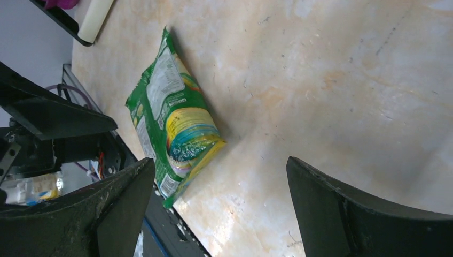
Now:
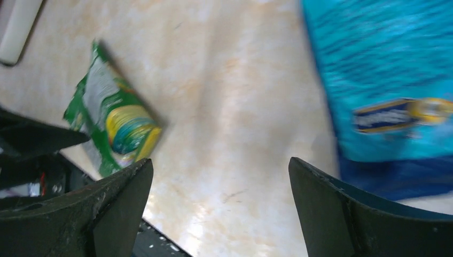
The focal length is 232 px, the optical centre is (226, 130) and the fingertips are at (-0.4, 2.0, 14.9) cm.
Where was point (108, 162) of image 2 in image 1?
[162, 164]
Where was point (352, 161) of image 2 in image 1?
out of view
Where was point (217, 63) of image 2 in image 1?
[312, 72]
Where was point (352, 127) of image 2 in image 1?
out of view
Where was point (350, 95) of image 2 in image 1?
out of view
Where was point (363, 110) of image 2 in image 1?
out of view
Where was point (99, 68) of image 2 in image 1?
[167, 59]
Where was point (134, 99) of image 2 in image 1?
[199, 101]
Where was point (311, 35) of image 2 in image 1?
out of view
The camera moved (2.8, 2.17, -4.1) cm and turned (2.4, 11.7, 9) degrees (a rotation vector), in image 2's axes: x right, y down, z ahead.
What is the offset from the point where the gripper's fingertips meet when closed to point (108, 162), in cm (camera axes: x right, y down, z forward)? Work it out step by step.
Match in image 1: (162, 164)
Lens distortion: small
With the camera's turn undone = (162, 164) rotated by (-2.4, -11.7, -9) degrees = (114, 192)
Shift in y = 192 - 162 = 30 px
Pixels from centre = 192 - 130 = 62 px
Depth = (focal length × move down - pixels from centre × move ahead) / shift = (232 × 2.17 - 62 × (-4.1)) / 30 = (503.44 - (-254.2)) / 30 = 757.64 / 30 = 25.3 cm
Right of the camera ≈ -13.1 cm
Down from the camera ≈ 3.5 cm
Offset = (right, down, depth) - fingertips = (-13.1, 3.5, 25.3) - (-0.4, 2.0, 14.9) = (-12.7, 1.5, 10.4) cm
If I closed now, would that point be between the fingertips? no
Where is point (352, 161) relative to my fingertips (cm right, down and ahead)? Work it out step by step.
Match in image 1: out of view, so can't triangulate
Estimated depth ≈ 14.2 cm
Right of the camera = (x - centre x) × depth / focal length = (352 - 226) × 14.2 / 232 = 7.7 cm
Down from the camera = (y - centre y) × depth / focal length = (161 - 130) × 14.2 / 232 = 1.9 cm
Offset = (right, down, depth) - fingertips = (7.7, 1.9, 14.2) - (-0.4, 2.0, 14.9) = (8.1, -0.1, -0.7) cm
If I closed now, would that point be between the fingertips? no
